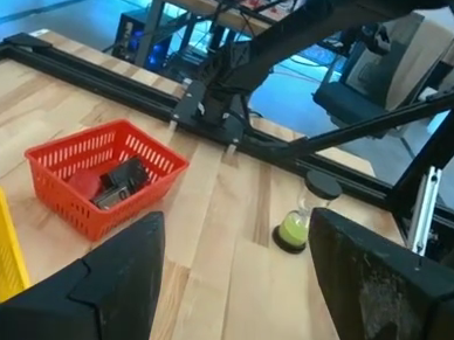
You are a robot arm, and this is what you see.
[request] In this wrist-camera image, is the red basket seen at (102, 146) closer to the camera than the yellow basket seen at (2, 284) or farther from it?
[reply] Farther
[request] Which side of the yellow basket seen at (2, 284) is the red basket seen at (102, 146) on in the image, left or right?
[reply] Right
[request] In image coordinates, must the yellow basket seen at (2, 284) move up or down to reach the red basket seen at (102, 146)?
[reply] Up
